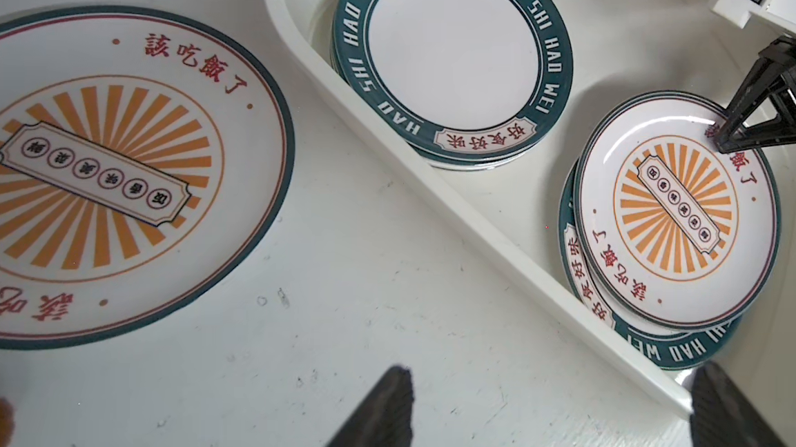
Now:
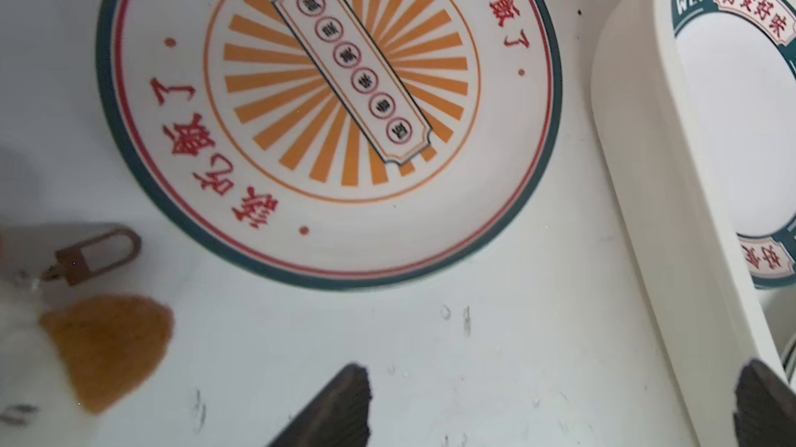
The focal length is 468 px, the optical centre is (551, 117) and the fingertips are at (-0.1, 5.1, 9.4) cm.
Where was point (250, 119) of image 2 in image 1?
[22, 252]
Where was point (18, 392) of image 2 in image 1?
out of view
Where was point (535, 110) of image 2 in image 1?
[272, 129]
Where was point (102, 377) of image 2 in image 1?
out of view
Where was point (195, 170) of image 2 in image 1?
out of view
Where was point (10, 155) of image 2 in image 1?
out of view
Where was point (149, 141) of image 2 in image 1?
out of view
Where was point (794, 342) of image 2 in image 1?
[575, 164]
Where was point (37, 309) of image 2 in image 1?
out of view
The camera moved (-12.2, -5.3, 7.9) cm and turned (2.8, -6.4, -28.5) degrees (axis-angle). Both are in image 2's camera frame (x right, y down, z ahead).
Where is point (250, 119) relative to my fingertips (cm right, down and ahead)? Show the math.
In image 1: (22, 252)
Lens distortion: small
With the camera's turn undone = (22, 252) rotated by (-2.8, 6.4, 28.5) degrees = (121, 30)
Disparity in x = 121 - 250 = -129 px
Pixels from centre = 121 - 551 = -430 px
Depth = (focal length * move right - pixels from centre * move ahead) / disparity = (468 * (-12.2) - (-430) * 7.9) / (-129) = (-5709.6 - (-3397)) / (-129) = -2312.6 / (-129) = 17.9 cm
Right of the camera = (x - centre x) * depth / focal length = (250 - 551) * 17.9 / 468 = -11.5 cm
Down from the camera = (y - centre y) * depth / focal length = (119 - 117) * 17.9 / 468 = 0.1 cm
From the fingertips = (right, down, depth) - fingertips = (-11.5, 0.1, 17.9) - (-0.1, 5.1, 9.4) = (-11.4, -5.0, 8.5) cm
Is that point where the fingertips would close? no
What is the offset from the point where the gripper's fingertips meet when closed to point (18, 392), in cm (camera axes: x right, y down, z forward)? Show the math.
In image 1: out of view, so can't triangulate
Depth ≈ 12.1 cm
Right of the camera ≈ -13.8 cm
Down from the camera ≈ 6.7 cm
From the fingertips = (right, down, depth) - fingertips = (-13.8, 6.7, 12.1) - (-0.1, 5.1, 9.4) = (-13.7, 1.6, 2.7) cm
Is that point where the fingertips would close? no
